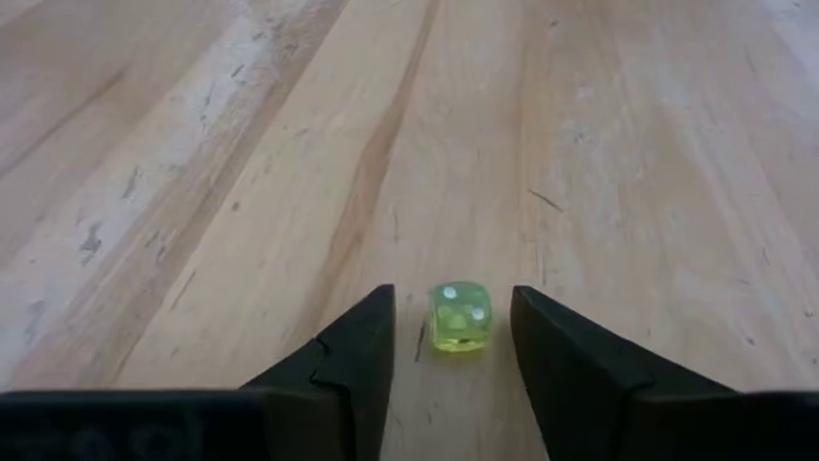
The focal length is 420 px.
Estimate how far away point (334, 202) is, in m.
0.132
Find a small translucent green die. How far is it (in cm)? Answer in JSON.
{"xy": [460, 318], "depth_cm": 10.1}
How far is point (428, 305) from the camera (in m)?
0.113
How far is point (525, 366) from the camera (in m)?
0.095
